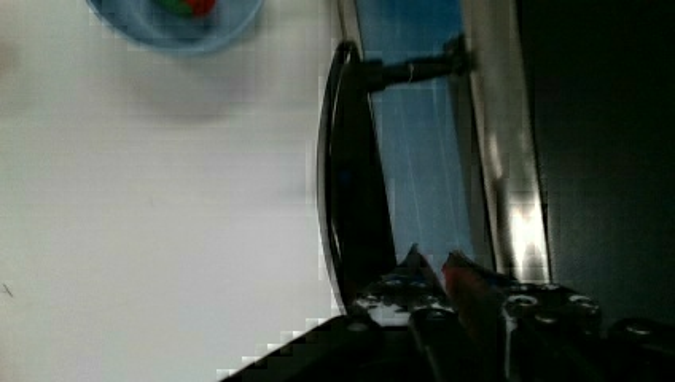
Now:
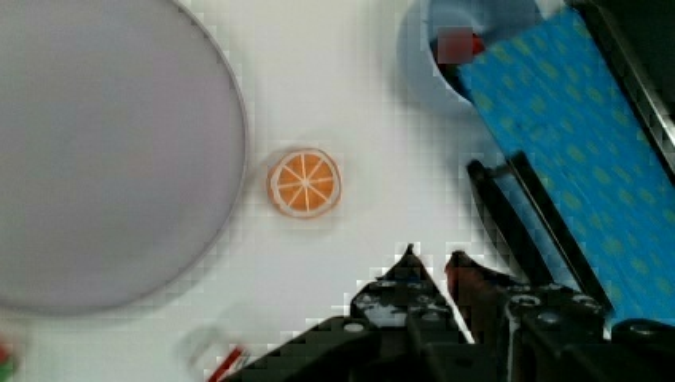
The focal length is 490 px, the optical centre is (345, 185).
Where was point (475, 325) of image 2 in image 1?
on the gripper
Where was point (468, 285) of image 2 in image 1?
on the gripper
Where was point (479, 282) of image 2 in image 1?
on the gripper
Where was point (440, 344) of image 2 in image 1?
on the gripper
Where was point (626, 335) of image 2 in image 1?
on the gripper
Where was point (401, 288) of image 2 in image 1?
on the gripper
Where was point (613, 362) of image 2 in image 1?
on the gripper
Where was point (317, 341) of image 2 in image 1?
on the gripper
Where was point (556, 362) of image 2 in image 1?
on the gripper
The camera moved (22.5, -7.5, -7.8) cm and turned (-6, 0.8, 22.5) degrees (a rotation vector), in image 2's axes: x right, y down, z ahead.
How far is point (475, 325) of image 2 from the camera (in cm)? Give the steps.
Same point in image 1: it moves with the camera, so can't triangulate
Depth by eye ≈ 14.4 cm
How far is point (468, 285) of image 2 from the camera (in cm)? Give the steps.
Same point in image 1: it moves with the camera, so can't triangulate
Depth by eye ≈ 15.0 cm
